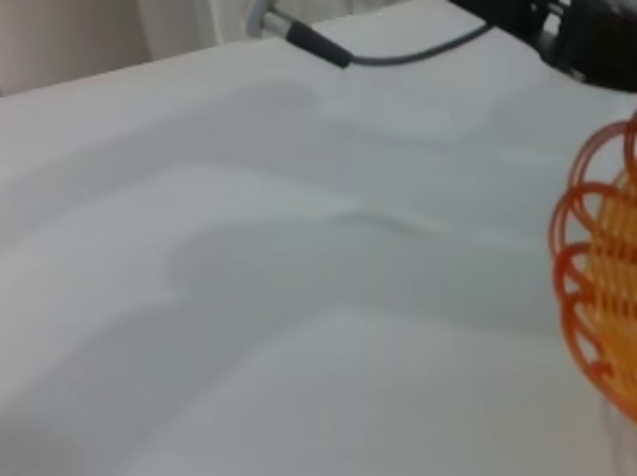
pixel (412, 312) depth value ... 18.7 inches
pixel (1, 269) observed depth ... 22.3 inches
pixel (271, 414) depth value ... 17.1 inches
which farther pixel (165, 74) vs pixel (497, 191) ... Pixel (165, 74)
